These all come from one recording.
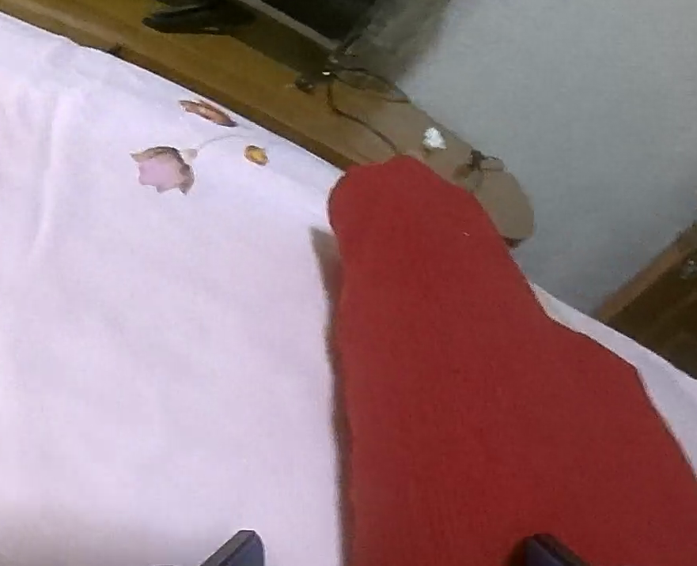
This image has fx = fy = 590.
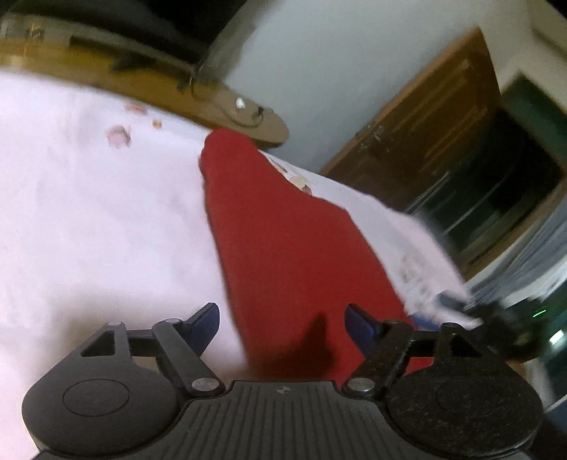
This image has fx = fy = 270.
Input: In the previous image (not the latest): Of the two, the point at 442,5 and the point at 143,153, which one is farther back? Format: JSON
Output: {"answer": "point at 442,5"}
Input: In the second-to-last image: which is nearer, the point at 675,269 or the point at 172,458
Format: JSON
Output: {"answer": "point at 172,458"}
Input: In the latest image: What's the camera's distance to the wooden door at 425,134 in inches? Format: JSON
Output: {"answer_in": 53.5}
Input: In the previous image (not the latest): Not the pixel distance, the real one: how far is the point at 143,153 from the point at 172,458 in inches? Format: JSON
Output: {"answer_in": 5.9}
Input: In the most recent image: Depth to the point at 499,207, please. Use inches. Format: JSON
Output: {"answer_in": 99.4}
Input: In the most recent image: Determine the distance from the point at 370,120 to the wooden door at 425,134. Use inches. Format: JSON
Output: {"answer_in": 15.6}
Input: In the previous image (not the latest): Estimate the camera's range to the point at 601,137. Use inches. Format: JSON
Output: {"answer_in": 43.8}
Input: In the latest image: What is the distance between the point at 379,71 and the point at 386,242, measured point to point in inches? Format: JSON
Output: {"answer_in": 39.2}
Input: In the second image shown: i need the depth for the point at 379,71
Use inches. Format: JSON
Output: {"answer_in": 41.0}
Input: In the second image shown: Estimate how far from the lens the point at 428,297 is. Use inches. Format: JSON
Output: {"answer_in": 22.7}
